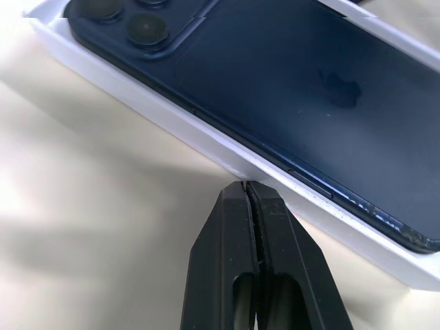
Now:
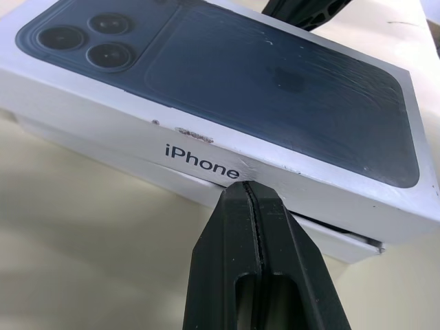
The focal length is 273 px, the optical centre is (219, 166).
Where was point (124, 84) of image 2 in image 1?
moved
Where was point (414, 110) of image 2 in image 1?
out of view
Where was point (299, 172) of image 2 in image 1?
moved
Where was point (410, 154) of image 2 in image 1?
out of view
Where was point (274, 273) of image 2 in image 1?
on the gripper
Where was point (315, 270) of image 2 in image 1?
on the gripper
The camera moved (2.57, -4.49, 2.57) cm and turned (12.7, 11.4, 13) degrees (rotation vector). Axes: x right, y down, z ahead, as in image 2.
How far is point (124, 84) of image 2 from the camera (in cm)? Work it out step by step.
In image 1: it moved, so can't triangulate
Depth ≈ 8.9 cm
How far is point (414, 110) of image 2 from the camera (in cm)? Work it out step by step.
In image 1: out of view, so can't triangulate
Depth ≈ 12.2 cm
